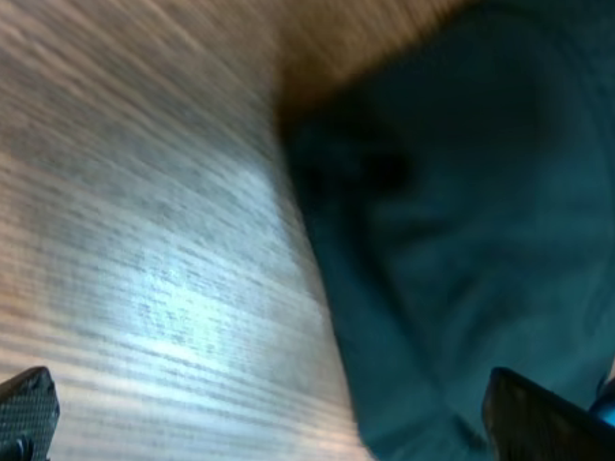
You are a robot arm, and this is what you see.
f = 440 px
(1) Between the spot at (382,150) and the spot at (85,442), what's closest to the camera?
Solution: The spot at (382,150).
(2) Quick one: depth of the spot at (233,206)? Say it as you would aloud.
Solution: Ten centimetres.
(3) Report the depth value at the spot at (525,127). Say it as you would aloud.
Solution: Thirteen centimetres.
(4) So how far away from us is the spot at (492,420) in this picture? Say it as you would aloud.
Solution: Ten centimetres.
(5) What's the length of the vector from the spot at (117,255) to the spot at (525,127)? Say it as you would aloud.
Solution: Eleven centimetres.
